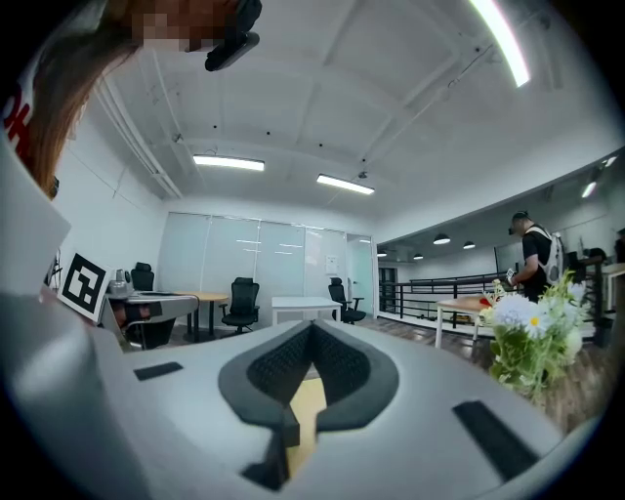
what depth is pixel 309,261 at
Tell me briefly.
Somewhere near 3.24m.
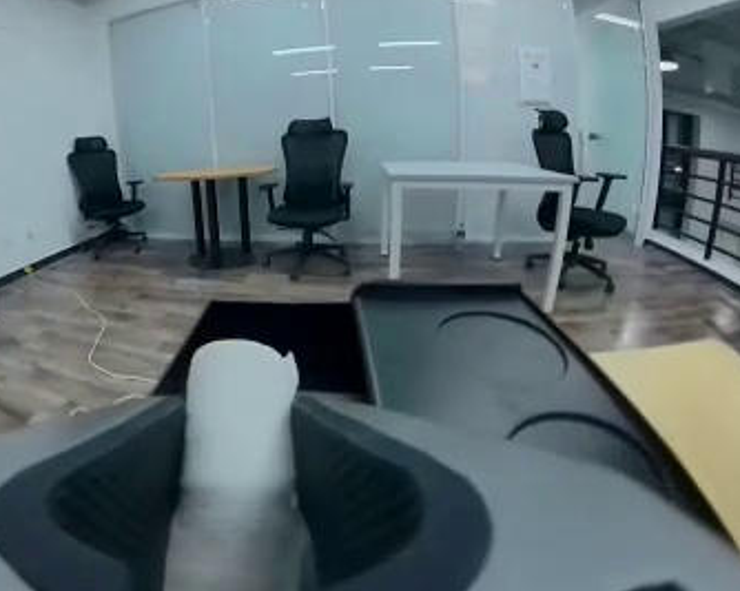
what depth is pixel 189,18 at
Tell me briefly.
Somewhere near 1.98m.
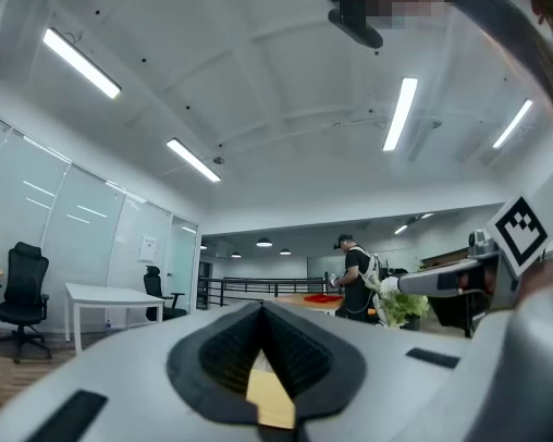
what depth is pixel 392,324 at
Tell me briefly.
Somewhere near 0.36m.
